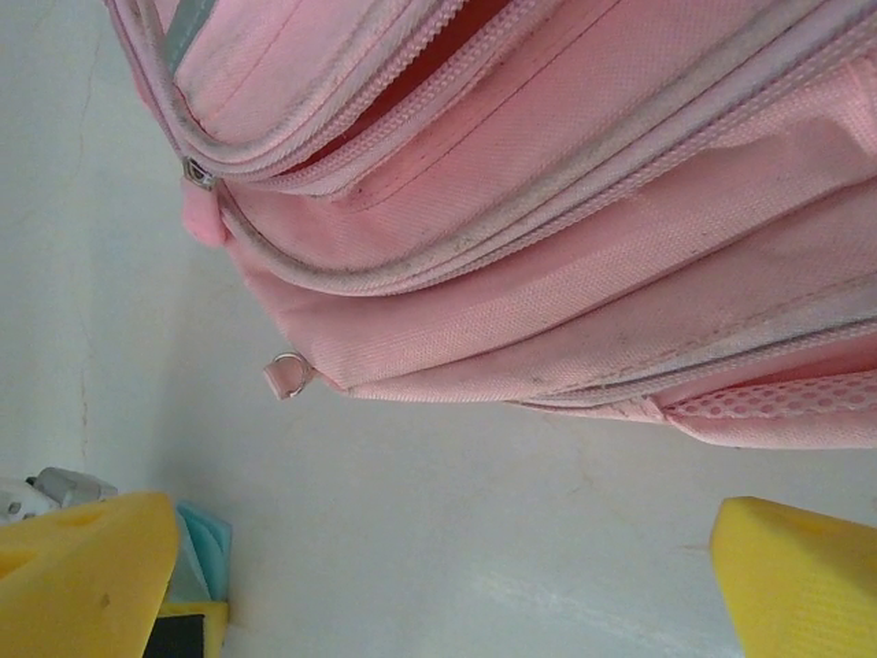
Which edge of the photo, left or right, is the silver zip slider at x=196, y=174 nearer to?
left
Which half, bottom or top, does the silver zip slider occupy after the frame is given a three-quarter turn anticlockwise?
top
